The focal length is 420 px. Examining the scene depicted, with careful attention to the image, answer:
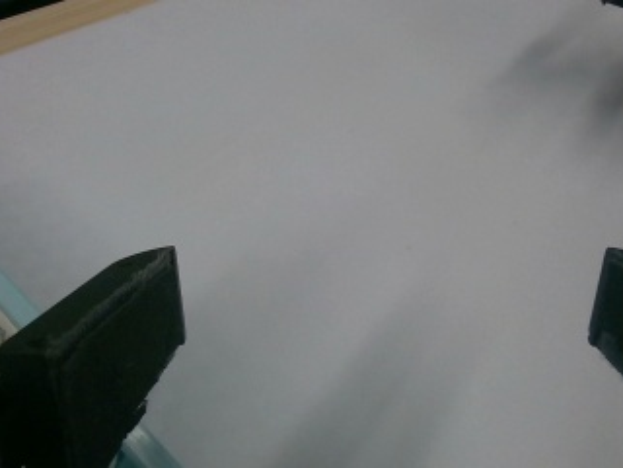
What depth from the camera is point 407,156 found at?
281mm

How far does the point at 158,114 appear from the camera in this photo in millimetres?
303

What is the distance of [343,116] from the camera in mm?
307

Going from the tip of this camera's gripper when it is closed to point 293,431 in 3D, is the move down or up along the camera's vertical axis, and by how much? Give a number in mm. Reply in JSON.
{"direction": "down", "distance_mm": 75}

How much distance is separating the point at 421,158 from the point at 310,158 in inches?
2.93

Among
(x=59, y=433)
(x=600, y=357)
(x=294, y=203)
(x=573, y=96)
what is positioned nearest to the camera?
(x=59, y=433)

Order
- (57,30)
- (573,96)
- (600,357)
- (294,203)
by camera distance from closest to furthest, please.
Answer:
(600,357)
(294,203)
(573,96)
(57,30)

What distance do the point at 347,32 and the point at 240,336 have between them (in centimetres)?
29.9

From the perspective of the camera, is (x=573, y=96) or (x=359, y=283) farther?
(x=573, y=96)

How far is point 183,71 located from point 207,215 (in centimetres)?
15.0

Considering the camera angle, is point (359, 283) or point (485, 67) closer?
point (359, 283)

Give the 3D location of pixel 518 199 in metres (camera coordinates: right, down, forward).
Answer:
(0.134, -0.022, 0.262)

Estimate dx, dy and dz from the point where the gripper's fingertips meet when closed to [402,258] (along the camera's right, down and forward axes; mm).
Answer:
(31, 6, 121)

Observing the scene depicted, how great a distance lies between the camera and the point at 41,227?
0.240 metres

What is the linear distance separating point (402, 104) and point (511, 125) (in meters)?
0.084

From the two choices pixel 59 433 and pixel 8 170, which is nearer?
pixel 59 433

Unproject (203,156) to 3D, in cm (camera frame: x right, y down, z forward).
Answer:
(-6.8, -4.9, 27.8)

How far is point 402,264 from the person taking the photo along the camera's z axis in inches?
9.11

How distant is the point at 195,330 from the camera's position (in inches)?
8.08

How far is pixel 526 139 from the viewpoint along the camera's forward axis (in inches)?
11.73

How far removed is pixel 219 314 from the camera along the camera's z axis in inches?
8.28

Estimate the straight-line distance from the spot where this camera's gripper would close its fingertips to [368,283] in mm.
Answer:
113

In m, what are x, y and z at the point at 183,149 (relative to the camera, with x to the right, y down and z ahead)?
(-0.082, -0.055, 0.282)

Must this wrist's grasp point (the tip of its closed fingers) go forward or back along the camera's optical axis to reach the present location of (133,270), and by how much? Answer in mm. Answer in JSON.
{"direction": "back", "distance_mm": 34}

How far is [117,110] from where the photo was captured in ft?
0.998

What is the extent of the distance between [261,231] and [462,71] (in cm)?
23.4

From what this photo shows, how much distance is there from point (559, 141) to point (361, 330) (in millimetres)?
219
